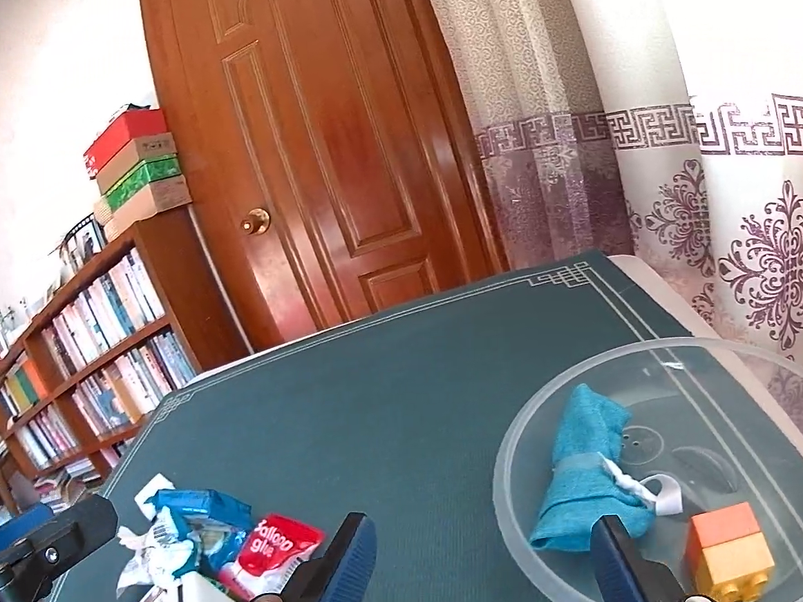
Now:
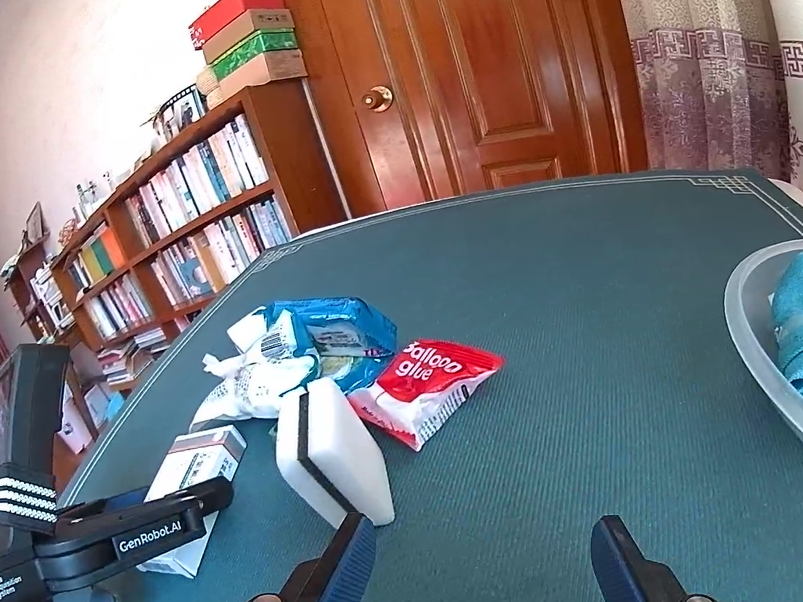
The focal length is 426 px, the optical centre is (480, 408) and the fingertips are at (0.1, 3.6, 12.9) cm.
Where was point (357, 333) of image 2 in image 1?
[217, 520]
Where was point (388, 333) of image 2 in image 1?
[243, 515]
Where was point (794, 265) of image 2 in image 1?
[570, 401]
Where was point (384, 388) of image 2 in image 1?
[242, 565]
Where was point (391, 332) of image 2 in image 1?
[246, 513]
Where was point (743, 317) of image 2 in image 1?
[508, 472]
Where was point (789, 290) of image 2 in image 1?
[566, 429]
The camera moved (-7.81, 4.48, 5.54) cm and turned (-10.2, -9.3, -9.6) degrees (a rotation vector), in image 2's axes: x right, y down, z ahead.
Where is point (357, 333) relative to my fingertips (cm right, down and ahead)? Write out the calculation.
In image 1: (217, 520)
Lens distortion: too large to triangulate
Estimated depth ~ 22.7 cm
Right of the camera ~ -6.9 cm
Down from the camera ~ -4.2 cm
Offset = (right, down, depth) - fingertips = (-6.9, -4.2, 22.7) - (0.1, 3.6, 12.9) = (-7.0, -7.8, 9.8) cm
Between the fingers? no
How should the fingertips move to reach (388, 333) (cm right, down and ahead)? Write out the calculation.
In image 1: (243, 515)
Lens distortion: too large to triangulate
Estimated depth ~ 24.3 cm
Right of the camera ~ -5.5 cm
Down from the camera ~ -4.4 cm
Offset = (right, down, depth) - fingertips = (-5.5, -4.4, 24.3) - (0.1, 3.6, 12.9) = (-5.6, -8.0, 11.4) cm
Between the fingers? no
